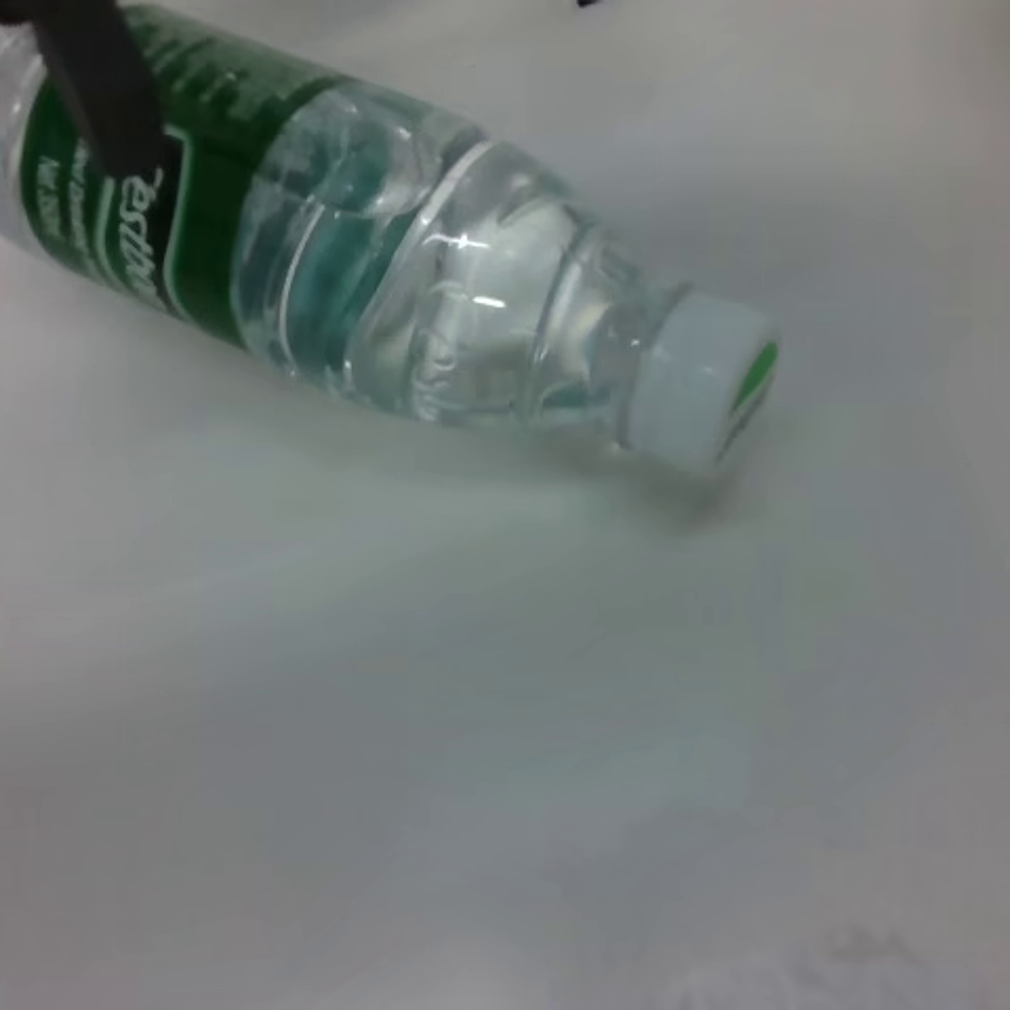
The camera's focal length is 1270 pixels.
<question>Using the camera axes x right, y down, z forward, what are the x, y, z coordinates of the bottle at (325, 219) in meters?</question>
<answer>(-0.043, -0.053, 0.237)</answer>
